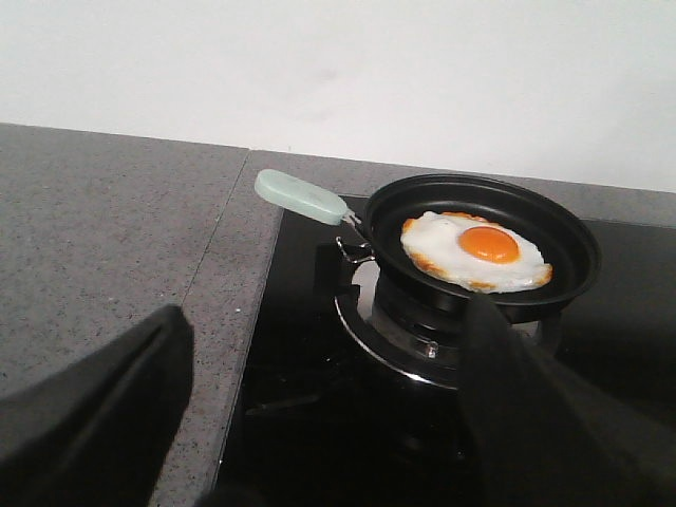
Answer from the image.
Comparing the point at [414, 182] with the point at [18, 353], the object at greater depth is the point at [414, 182].
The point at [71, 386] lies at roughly eight centimetres from the camera.
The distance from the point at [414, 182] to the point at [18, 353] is thirty-one centimetres.
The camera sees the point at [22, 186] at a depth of fifty-three centimetres.
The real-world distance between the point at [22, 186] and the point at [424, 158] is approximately forty-four centimetres.
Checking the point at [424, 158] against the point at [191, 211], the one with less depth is the point at [191, 211].
